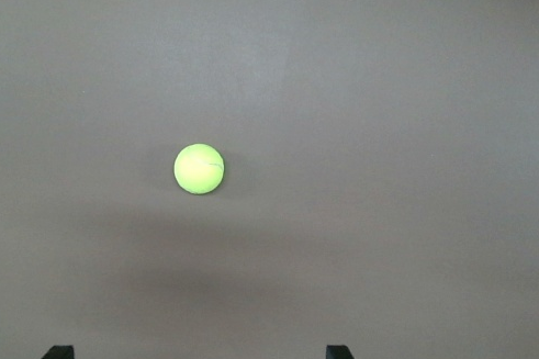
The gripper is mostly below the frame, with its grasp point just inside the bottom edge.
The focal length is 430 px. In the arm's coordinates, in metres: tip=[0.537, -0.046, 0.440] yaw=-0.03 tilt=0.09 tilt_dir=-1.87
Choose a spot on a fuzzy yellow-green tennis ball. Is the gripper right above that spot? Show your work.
Fuzzy yellow-green tennis ball: pixel (199, 167)
Where the gripper would land: (228, 179)
Offset right in the image ≈ -0.037 m
Offset up in the image ≈ 0.025 m
Image right, in the arm's axes = (cos(yaw), sin(yaw)) = (cos(-0.03), sin(-0.03)) = (1.000, -0.030)
Image up, in the arm's axes = (-sin(yaw), cos(yaw)) = (0.030, 1.000)
Move = offset right * image right + offset up * image up = -0.037 * (1.000, -0.030) + 0.025 * (0.030, 1.000) = (-0.036, 0.026) m
New position = tip + move = (0.537, -0.046) + (-0.036, 0.026) = (0.501, -0.020) m
Length of the move = sqrt((-0.036)^2 + 0.026^2) = 0.044 m
Lined up (within 0.02 m)? 0.044 >= 0.02, so no
